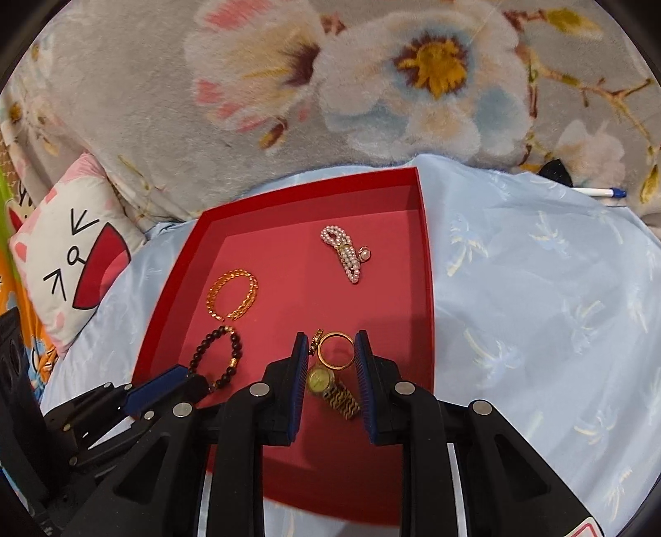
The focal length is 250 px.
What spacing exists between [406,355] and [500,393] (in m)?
0.07

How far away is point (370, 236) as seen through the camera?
226 millimetres

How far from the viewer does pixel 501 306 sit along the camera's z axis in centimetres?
16.0

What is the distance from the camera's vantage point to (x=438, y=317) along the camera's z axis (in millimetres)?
175

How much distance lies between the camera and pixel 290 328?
0.20 metres

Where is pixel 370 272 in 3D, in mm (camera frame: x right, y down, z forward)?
(31, -4, 206)

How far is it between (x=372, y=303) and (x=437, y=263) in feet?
0.20

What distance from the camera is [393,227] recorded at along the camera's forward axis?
222 millimetres

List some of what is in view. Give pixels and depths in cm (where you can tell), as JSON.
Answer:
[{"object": "gold ring", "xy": [337, 351]}, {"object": "red tray", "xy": [425, 264]}, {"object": "grey floral blanket", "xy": [372, 83], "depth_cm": 19.0}, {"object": "cartoon pillow", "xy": [70, 252]}, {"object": "dark bead bracelet", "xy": [218, 357]}, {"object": "pearl bracelet", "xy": [345, 250]}]

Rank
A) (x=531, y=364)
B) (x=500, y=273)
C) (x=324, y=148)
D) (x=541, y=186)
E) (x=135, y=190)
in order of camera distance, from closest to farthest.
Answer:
(x=531, y=364) < (x=500, y=273) < (x=541, y=186) < (x=324, y=148) < (x=135, y=190)

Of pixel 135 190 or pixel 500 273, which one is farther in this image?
pixel 135 190

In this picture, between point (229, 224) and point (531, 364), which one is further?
point (229, 224)

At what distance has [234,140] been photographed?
0.911ft

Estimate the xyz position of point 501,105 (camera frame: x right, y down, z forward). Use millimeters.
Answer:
(168, -171, 168)

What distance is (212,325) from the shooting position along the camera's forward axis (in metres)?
0.23

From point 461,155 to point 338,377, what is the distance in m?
0.26

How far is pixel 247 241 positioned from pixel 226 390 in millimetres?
166

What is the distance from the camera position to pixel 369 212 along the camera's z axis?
0.24 metres
